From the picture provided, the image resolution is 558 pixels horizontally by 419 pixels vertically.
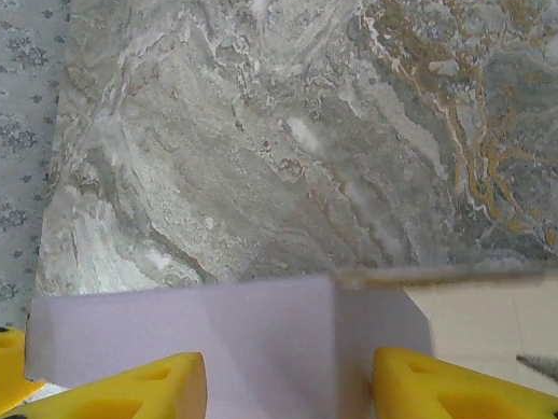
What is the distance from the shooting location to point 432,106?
0.221 metres

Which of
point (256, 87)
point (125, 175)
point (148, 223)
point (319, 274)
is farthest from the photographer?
point (125, 175)

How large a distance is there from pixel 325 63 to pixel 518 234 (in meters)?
0.154

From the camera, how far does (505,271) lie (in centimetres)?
19.5

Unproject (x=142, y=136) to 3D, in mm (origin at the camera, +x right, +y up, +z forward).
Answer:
(-135, 73, 419)

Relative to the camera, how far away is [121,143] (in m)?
0.447

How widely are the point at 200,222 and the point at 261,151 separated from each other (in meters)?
0.087

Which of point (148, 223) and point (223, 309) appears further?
point (148, 223)

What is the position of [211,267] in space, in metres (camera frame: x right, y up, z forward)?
(-0.054, -0.047, 0.341)

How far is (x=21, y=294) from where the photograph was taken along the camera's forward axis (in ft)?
2.127

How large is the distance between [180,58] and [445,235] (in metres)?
0.281

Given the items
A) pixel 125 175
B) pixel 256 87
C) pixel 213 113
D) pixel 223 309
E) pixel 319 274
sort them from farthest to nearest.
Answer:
pixel 125 175 → pixel 213 113 → pixel 256 87 → pixel 319 274 → pixel 223 309

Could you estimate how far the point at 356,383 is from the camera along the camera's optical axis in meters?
0.091

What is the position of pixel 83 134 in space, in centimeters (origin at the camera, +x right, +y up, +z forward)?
(-23.8, 9.2, 51.2)

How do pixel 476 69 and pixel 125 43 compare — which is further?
pixel 125 43

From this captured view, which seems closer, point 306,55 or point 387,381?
point 387,381

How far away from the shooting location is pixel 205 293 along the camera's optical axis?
0.120 m

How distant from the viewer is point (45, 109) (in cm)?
60.8

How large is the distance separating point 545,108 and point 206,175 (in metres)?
0.243

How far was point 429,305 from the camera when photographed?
8.63 inches

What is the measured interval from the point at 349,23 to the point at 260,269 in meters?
0.174

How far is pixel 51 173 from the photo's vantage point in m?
0.577

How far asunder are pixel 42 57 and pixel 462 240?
61.4 centimetres
